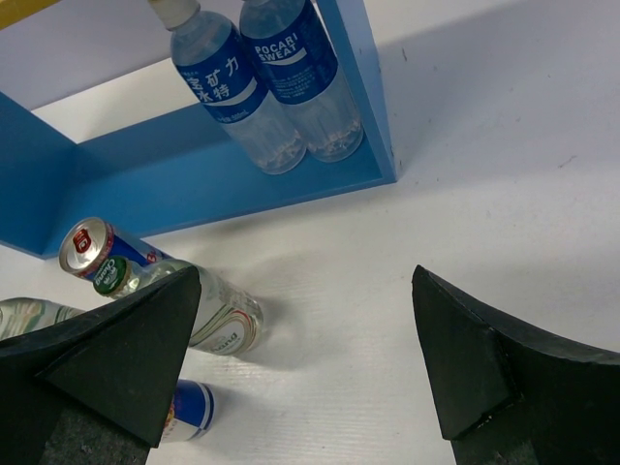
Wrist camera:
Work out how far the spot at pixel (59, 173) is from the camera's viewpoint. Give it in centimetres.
It's roughly 57.7 centimetres from the lens.
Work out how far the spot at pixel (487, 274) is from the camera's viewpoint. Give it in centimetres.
It's roughly 32.3 centimetres from the lens.
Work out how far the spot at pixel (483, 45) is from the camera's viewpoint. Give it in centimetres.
It's roughly 42.6 centimetres from the lens.
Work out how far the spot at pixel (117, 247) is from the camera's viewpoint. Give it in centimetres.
It's roughly 32.2 centimetres from the lens.
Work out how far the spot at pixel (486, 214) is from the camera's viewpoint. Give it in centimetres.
It's roughly 34.4 centimetres from the lens.
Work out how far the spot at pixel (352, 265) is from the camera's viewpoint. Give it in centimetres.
It's roughly 37.1 centimetres from the lens.
